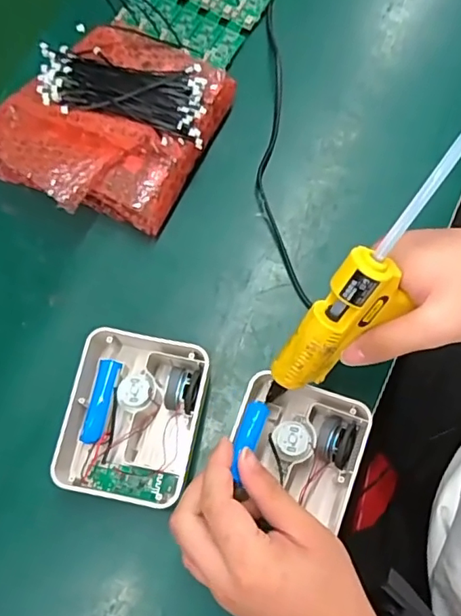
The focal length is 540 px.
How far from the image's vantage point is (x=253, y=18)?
58.0 centimetres

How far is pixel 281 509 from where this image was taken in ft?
1.142

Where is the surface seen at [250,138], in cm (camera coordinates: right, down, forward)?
(2.0, -15.5, 54.2)

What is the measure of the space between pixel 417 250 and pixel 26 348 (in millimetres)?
332

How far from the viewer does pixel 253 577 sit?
30.6 cm

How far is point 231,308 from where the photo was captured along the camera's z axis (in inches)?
19.11

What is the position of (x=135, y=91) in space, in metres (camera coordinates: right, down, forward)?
(-0.080, -0.180, 0.495)

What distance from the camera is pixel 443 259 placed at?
35.2cm

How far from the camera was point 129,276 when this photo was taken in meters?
0.497

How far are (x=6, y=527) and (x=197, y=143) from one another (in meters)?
0.360

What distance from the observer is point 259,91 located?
1.841 ft

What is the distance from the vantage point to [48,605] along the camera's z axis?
401 mm

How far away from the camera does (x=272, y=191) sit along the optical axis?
52.5 cm

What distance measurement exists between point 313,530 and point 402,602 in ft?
0.282

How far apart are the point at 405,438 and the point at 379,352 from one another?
289 millimetres

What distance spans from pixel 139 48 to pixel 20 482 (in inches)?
15.69

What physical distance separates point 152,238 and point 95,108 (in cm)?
11.6

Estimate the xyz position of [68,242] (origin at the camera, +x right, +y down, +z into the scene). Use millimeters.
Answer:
(-146, -54, 509)
